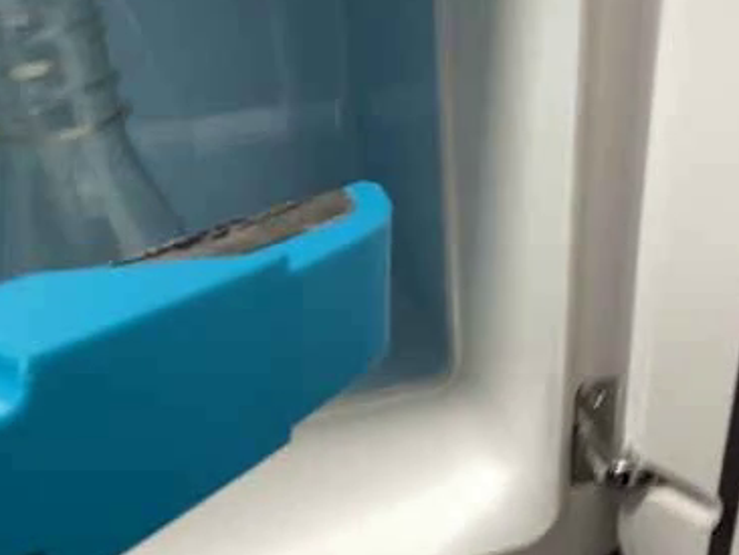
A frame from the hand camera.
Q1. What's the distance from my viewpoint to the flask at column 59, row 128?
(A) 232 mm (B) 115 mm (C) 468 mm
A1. (A)

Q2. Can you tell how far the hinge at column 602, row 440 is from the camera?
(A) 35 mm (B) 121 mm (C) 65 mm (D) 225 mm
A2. (D)

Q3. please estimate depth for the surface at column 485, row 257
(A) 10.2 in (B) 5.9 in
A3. (A)

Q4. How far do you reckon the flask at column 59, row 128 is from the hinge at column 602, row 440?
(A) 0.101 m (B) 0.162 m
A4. (B)

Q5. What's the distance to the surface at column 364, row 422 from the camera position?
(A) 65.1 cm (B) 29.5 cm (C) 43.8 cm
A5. (B)

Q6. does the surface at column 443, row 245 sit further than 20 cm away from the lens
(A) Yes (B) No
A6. (A)

